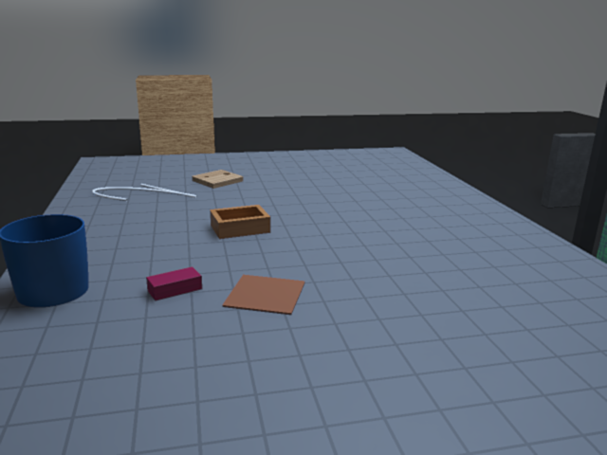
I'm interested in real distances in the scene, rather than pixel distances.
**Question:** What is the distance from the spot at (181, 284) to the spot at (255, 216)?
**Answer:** approximately 26.2 centimeters

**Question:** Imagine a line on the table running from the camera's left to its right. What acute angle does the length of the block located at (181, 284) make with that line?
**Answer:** approximately 32 deg

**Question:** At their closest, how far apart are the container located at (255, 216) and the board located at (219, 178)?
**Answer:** approximately 19.5 centimeters

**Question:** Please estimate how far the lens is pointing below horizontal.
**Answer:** approximately 21 deg

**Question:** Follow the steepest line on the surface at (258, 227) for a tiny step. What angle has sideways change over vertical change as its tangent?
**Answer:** approximately 0 deg

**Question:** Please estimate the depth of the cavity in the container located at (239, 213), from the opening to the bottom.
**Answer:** approximately 2.0 centimeters

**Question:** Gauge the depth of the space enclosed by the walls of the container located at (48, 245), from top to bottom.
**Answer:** approximately 7.8 centimeters

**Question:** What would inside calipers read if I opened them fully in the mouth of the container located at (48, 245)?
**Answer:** approximately 8.6 centimeters

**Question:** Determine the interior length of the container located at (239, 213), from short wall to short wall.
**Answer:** approximately 6.7 centimeters

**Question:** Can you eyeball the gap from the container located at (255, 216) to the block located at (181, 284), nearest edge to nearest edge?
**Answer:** approximately 13.8 centimeters

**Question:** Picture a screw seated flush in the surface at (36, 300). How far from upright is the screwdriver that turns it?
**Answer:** approximately 84 deg

